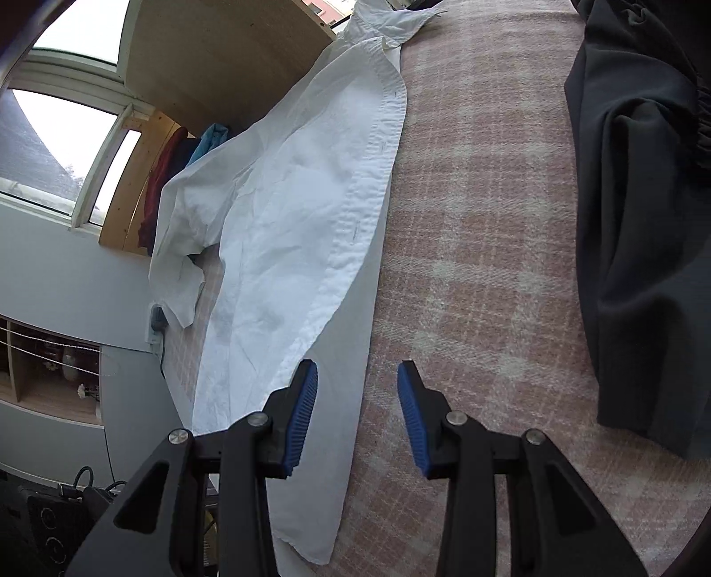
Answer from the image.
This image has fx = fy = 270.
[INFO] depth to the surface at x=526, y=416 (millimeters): 93
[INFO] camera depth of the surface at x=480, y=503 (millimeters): 44
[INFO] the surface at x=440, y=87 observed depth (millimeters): 165
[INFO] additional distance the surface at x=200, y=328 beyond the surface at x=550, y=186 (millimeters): 275
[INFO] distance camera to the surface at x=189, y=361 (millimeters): 395
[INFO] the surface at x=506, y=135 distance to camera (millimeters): 124
